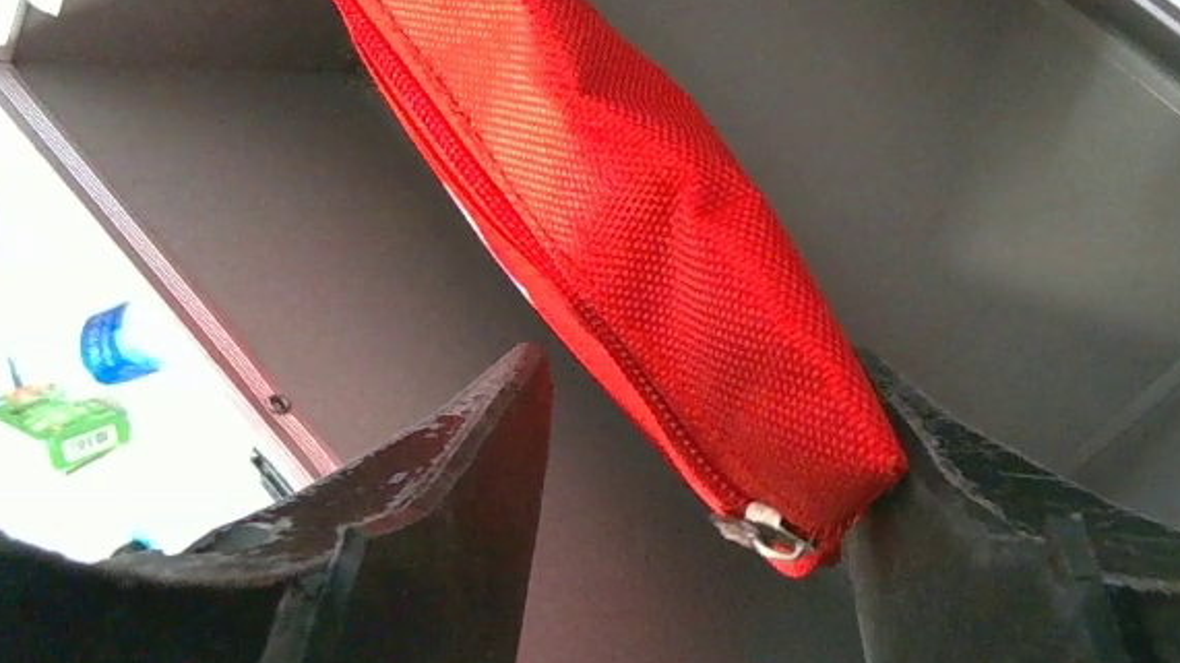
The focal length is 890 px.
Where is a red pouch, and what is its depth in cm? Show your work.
Location: (606, 195)
Opposite edges: (468, 215), (656, 67)
Size in the image = √((656 − 468)² + (215 − 67)²) = 239 px
Actual size ≈ 3.1 cm
Distance from the camera = focal length × actual size ÷ size in the image = 890 × 3.1 ÷ 239 = 11.5 cm
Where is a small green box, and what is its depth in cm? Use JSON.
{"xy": [77, 424], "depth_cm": 37.9}
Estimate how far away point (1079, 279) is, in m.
0.210
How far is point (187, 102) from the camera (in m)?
0.228
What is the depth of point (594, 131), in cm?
10.5
